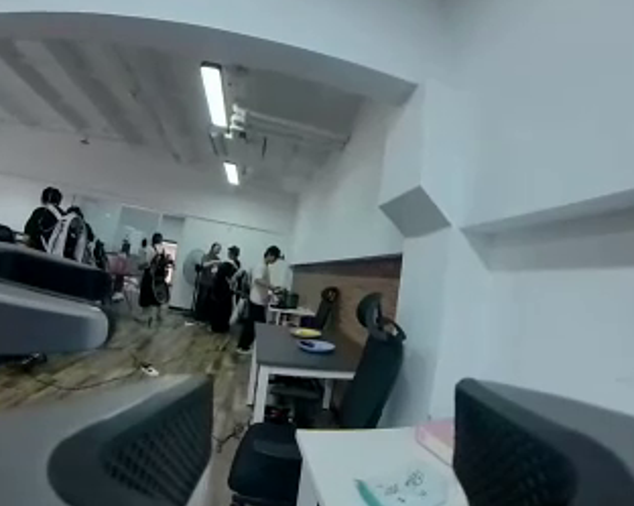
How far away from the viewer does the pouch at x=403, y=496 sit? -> 529 millimeters.
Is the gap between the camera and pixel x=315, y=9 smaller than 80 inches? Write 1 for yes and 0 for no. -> 1
